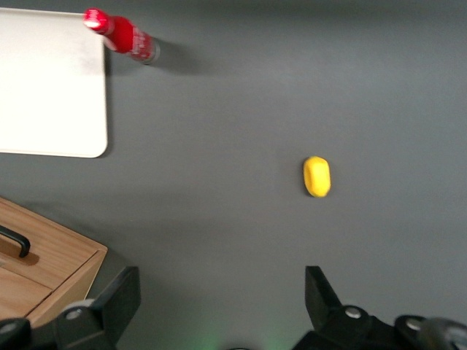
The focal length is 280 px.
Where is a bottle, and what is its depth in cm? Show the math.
Position in the image: (125, 39)
Edge pixels: (113, 50), (128, 20)
Size in the image = sqrt((128 - 113)^2 + (50 - 20)^2) = 34 px
Physical size ≈ 5.0 cm
Distance from the camera = focal length * physical size / size in the image = 280 * 5.0 / 34 = 41.2 cm
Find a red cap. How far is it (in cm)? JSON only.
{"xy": [96, 20], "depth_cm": 35.3}
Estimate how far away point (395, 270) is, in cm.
63.0
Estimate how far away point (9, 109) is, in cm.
55.3
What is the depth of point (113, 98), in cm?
54.8
